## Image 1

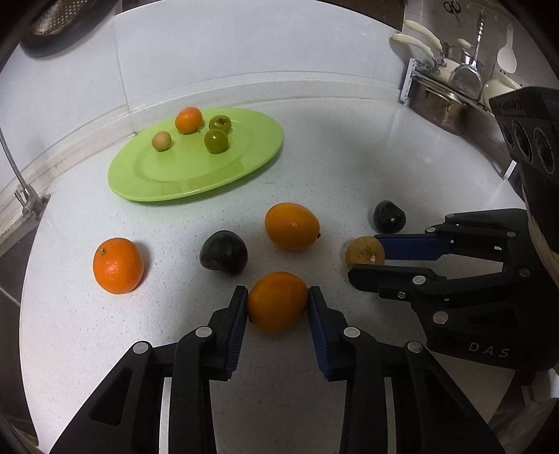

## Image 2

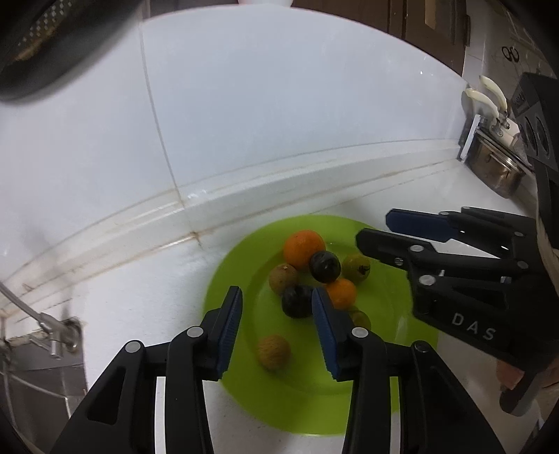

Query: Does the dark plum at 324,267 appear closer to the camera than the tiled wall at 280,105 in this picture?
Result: Yes
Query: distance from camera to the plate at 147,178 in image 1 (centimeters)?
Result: 19.4 cm
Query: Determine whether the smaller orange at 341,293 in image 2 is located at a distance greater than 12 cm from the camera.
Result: Yes
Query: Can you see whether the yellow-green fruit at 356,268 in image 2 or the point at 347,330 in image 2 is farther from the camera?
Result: The yellow-green fruit at 356,268 in image 2
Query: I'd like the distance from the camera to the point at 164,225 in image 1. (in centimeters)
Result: 16.5 cm
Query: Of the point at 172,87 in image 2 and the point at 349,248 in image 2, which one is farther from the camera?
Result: The point at 349,248 in image 2
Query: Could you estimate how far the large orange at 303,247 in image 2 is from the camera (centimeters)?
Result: 19.1 cm
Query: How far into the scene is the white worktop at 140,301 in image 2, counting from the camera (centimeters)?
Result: 18.5 cm
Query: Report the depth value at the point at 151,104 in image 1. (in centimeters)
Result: 28.7 cm
